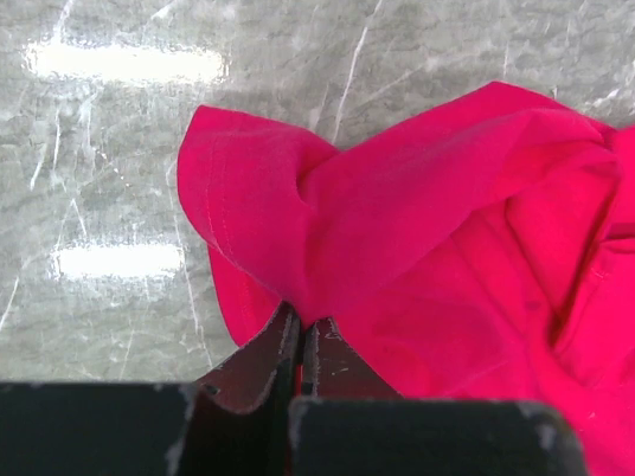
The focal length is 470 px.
For this image, determine the depth of the point at 361,343.
Measured from the camera, the point at 361,343 is 28.0 cm away.
For this image, determine the depth of the point at 590,456.
Measured from the camera, the point at 590,456 is 35.1 cm away.
For this image, determine the depth of the point at 64,353.
Measured from the camera, the point at 64,353 is 25.9 cm away.
